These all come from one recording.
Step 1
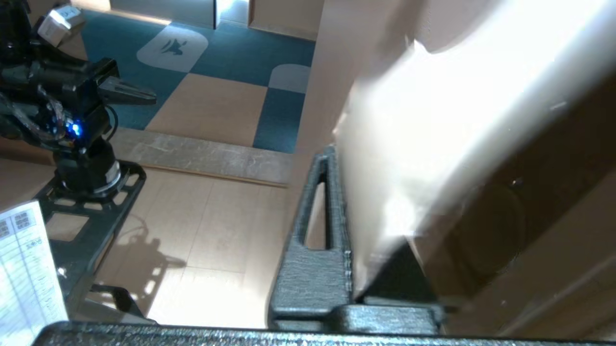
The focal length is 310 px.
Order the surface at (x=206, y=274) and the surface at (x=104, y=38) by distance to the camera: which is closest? the surface at (x=206, y=274)
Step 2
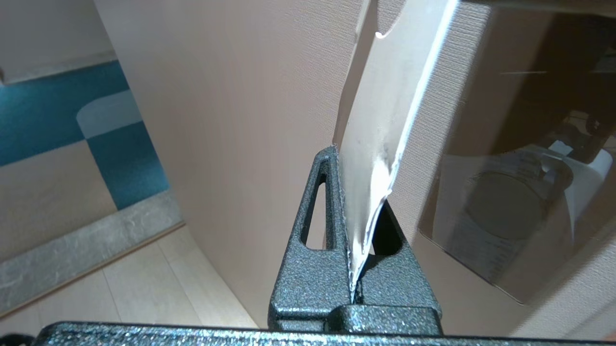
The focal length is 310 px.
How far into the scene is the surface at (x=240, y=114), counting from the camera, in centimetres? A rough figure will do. 36cm
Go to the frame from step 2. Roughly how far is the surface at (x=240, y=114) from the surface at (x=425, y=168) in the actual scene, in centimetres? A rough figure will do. 24cm
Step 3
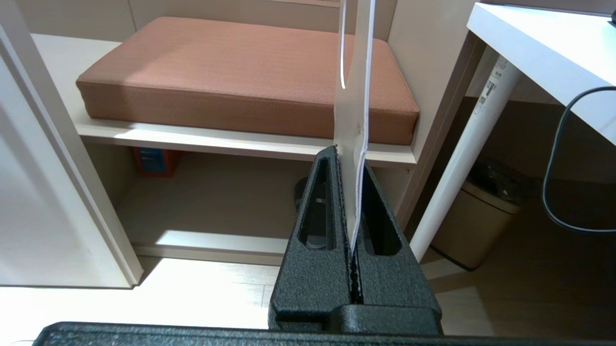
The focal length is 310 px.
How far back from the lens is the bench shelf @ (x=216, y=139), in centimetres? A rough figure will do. 64cm
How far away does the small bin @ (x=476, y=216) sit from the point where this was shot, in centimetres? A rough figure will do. 84cm
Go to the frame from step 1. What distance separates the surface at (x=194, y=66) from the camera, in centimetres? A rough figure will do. 208cm
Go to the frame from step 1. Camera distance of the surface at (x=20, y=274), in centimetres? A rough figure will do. 32cm
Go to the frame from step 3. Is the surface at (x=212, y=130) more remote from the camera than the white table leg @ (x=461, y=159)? yep
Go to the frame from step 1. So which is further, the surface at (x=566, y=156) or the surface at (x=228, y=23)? the surface at (x=228, y=23)
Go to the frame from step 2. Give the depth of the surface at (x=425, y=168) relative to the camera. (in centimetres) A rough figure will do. 19cm
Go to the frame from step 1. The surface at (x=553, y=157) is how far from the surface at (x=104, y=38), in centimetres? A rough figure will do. 281cm
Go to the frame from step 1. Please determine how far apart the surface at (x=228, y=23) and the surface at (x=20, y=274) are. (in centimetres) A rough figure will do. 289cm
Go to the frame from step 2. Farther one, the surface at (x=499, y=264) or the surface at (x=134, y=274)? the surface at (x=134, y=274)
